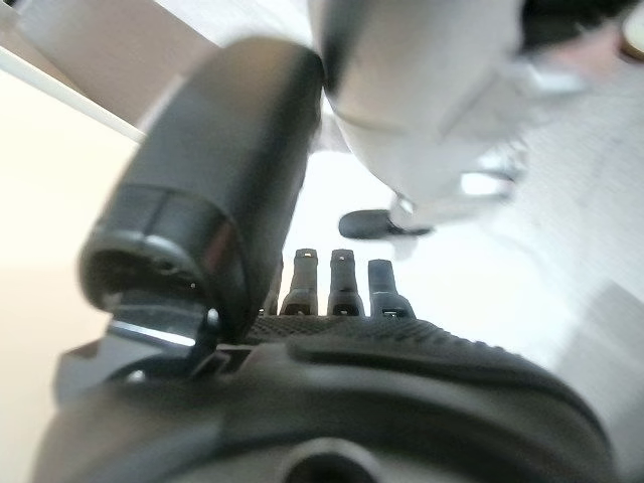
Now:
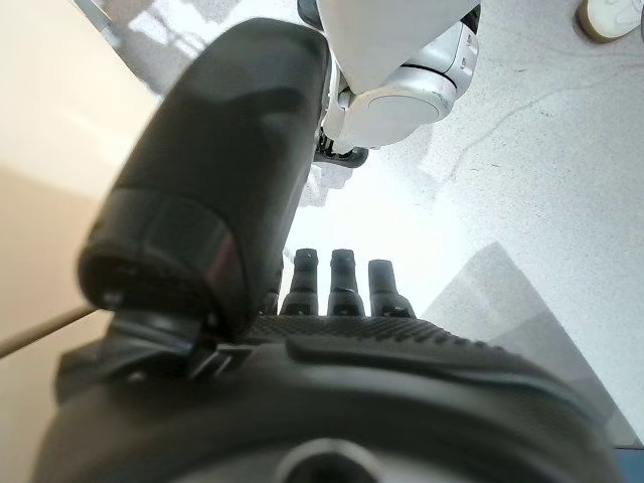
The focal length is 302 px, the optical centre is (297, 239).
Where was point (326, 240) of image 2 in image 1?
hidden
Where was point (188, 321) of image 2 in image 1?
on the gripper
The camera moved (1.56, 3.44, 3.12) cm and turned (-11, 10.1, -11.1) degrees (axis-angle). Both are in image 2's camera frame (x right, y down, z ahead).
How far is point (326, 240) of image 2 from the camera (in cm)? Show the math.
Same point in image 1: hidden, so can't triangulate
Depth: about 56.5 cm
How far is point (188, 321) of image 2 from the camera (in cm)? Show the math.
Same point in image 1: it moves with the camera, so can't triangulate
Depth: about 5.8 cm
